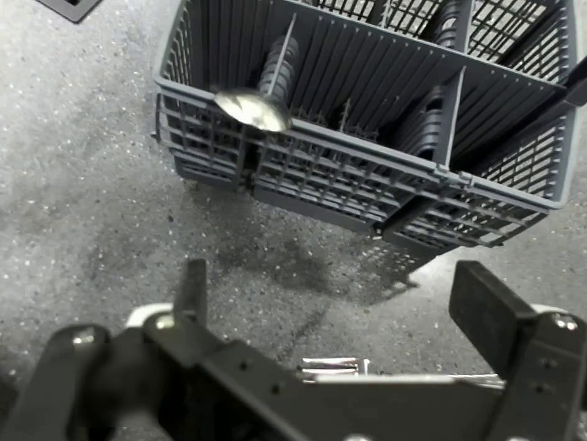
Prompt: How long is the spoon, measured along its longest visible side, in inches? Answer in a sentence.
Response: The length of the spoon is about 1.4 inches.

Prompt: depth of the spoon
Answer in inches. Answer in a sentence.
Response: Judging by eye, the spoon is 7.9 inches from the camera.

